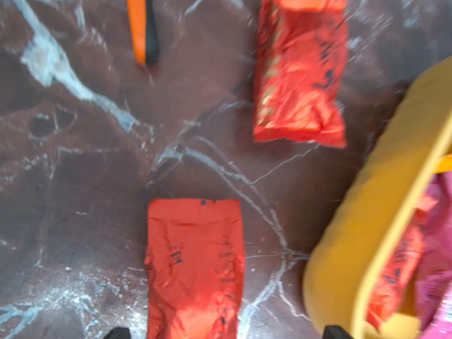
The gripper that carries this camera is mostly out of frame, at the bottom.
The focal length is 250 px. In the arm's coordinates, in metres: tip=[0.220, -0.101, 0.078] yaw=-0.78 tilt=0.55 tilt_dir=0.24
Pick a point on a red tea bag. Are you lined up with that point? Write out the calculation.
Red tea bag: pixel (195, 237)
Where the gripper would land: (202, 295)
Error right in the picture: about -0.001 m
Error up in the picture: about 0.028 m
Picture right, in the arm's axes = (cos(yaw), sin(yaw)) = (cos(-0.78), sin(-0.78)) = (0.711, -0.703)
Picture up, in the arm's axes = (-sin(yaw), cos(yaw)) = (0.703, 0.711)
Move = error right * picture right + error up * picture up = -0.001 * (0.711, -0.703) + 0.028 * (0.703, 0.711) = (0.019, 0.021) m
New position = tip + move = (0.220, -0.101) + (0.019, 0.021) = (0.239, -0.080) m
Length of the move = sqrt(0.019^2 + 0.021^2) = 0.028 m
Lined up (within 0.02 m)? 0.028 >= 0.02, so no
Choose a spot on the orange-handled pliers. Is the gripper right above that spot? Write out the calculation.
Orange-handled pliers: pixel (143, 25)
Where the gripper would land: (202, 295)
Error right in the picture: about -0.029 m
Error up in the picture: about 0.135 m
Picture right, in the arm's axes = (cos(yaw), sin(yaw)) = (cos(-0.78), sin(-0.78)) = (0.711, -0.703)
Picture up, in the arm's axes = (-sin(yaw), cos(yaw)) = (0.703, 0.711)
Move = error right * picture right + error up * picture up = -0.029 * (0.711, -0.703) + 0.135 * (0.703, 0.711) = (0.074, 0.116) m
New position = tip + move = (0.220, -0.101) + (0.074, 0.116) = (0.294, 0.015) m
Length of the move = sqrt(0.074^2 + 0.116^2) = 0.138 m
Lined up (within 0.02 m)? 0.138 >= 0.02, so no
